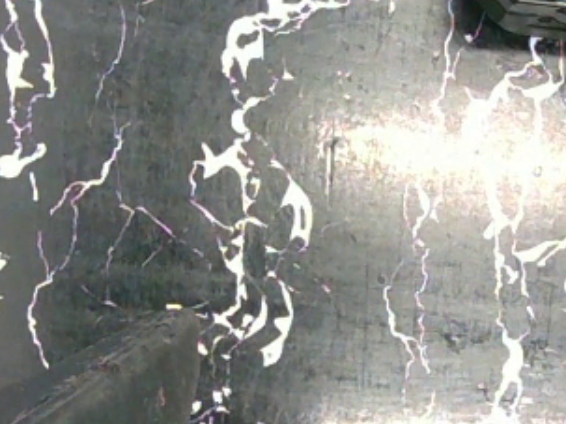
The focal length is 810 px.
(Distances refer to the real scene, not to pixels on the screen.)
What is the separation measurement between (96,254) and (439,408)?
0.520 ft

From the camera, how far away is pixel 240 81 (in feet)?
1.171

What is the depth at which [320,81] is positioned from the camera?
0.357 meters

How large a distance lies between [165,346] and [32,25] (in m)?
0.257

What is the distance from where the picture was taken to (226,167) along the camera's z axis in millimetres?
355

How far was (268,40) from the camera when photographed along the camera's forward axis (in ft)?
1.176

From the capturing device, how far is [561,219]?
1.157 ft

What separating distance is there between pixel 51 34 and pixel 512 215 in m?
0.210

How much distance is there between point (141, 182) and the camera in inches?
13.94

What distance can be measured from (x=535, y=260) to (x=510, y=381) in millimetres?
56

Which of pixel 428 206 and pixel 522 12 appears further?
pixel 428 206

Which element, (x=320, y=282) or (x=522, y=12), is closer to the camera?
(x=522, y=12)

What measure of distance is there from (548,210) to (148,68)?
184mm

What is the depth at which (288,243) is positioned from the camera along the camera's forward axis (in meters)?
0.352

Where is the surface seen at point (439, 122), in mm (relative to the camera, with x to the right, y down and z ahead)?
(71, -40, 356)

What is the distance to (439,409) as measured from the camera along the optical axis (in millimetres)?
347

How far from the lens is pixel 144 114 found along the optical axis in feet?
1.168

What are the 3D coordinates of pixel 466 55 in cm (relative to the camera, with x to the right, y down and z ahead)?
(8.3, -7.1, 35.8)

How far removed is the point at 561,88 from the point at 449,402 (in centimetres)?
15.2

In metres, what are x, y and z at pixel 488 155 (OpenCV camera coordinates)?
(0.093, -0.025, 0.355)
